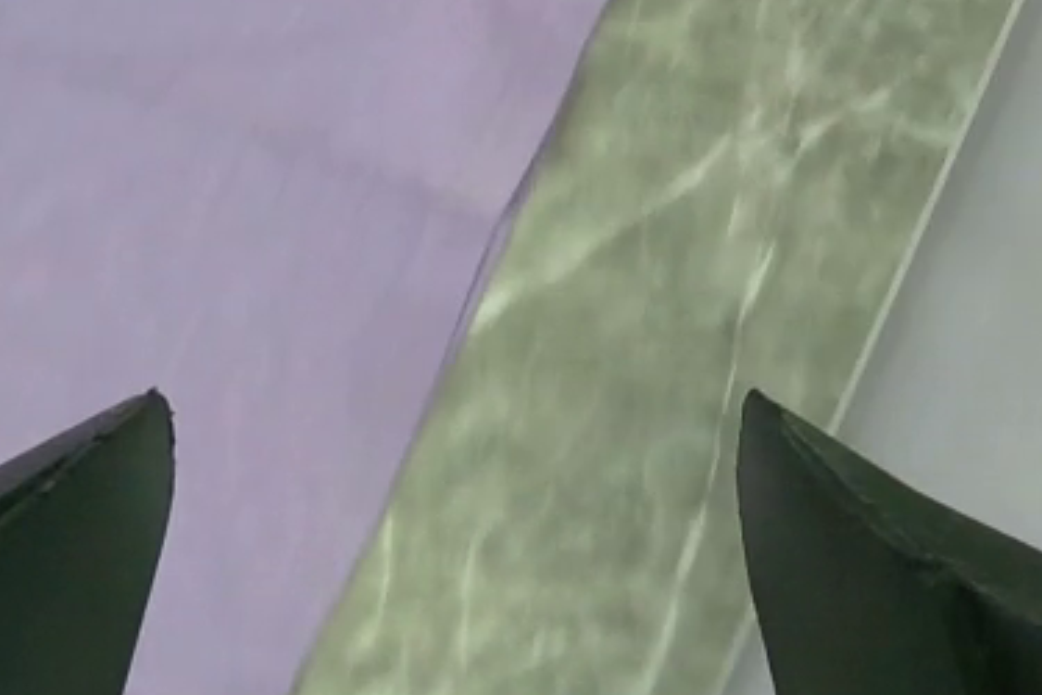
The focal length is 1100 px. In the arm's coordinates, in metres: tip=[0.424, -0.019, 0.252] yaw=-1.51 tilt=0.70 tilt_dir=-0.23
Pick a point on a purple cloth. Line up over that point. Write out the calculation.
Purple cloth: at (68, 48)
Spot straight below the gripper: (313, 197)
Error right in the picture ≈ -0.077 m
Error up in the picture ≈ 0.051 m
Picture right, in the arm's axes = (cos(yaw), sin(yaw)) = (cos(-1.51), sin(-1.51)) = (0.061, -0.998)
Picture up, in the arm's axes = (-sin(yaw), cos(yaw)) = (0.998, 0.061)
Move = error right × picture right + error up × picture up = -0.077 × (0.061, -0.998) + 0.051 × (0.998, 0.061) = (0.046, 0.080) m
Target = tip + move = (0.424, -0.019) + (0.046, 0.080) = (0.470, 0.061) m
Length of the move = √(0.046² + 0.080²) = 0.092 m
Lined up already (within 0.02 m)? 0.092 ≥ 0.02, so no
